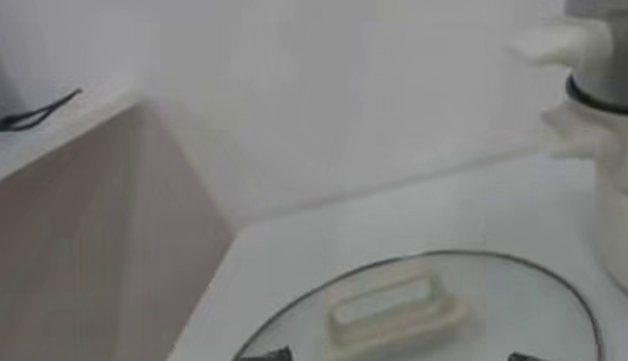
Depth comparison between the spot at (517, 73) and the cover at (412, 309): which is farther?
spot at (517, 73)

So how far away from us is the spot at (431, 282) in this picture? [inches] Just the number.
15.0

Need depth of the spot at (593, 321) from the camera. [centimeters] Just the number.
36.0

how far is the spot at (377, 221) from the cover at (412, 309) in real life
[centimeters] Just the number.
24.7

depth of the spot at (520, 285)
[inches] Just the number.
16.8

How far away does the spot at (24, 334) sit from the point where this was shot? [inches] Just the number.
35.1

